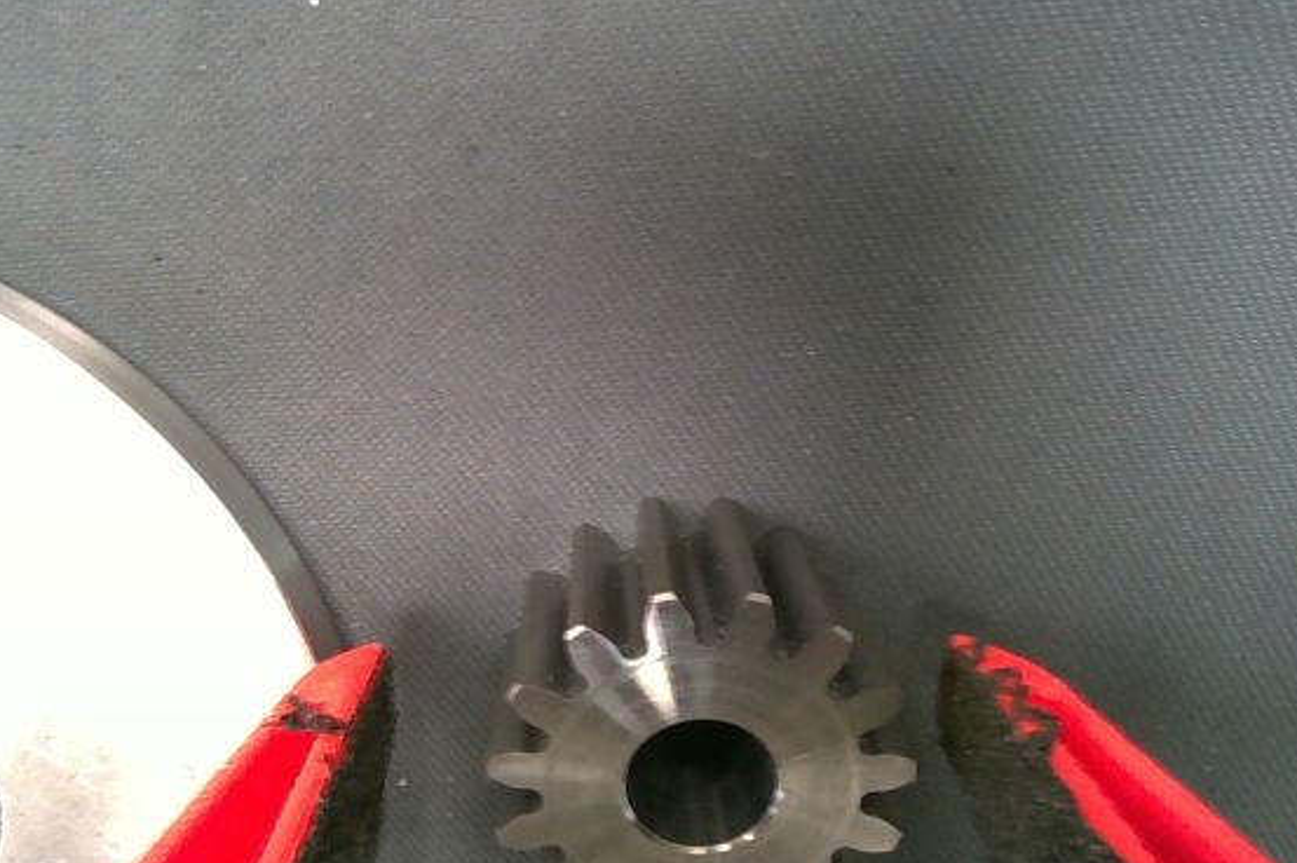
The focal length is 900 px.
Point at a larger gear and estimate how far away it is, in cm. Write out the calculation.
Location: (683, 739)
Endpoints: (510, 684), (913, 771)
Size in pixels = √((913 - 510)² + (771 - 684)²) = 412 px
Real size ≈ 3.9 cm
Depth = focal length · real size / size in pixels = 900 · 3.9 / 412 = 8.5 cm
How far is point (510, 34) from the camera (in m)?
0.092
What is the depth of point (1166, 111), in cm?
9.4
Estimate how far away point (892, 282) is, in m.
0.099
